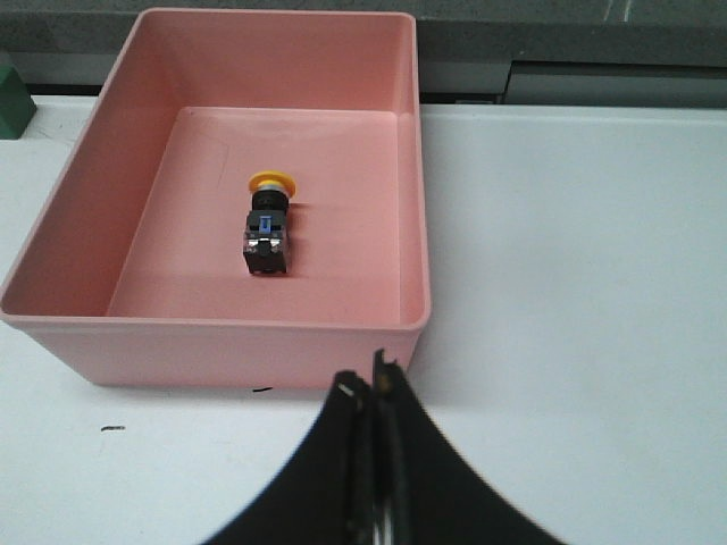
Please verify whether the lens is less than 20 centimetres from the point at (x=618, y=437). Nope
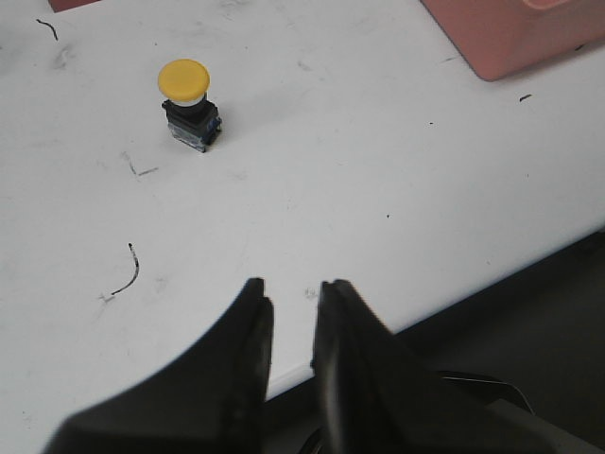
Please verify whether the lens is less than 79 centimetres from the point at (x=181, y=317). Yep
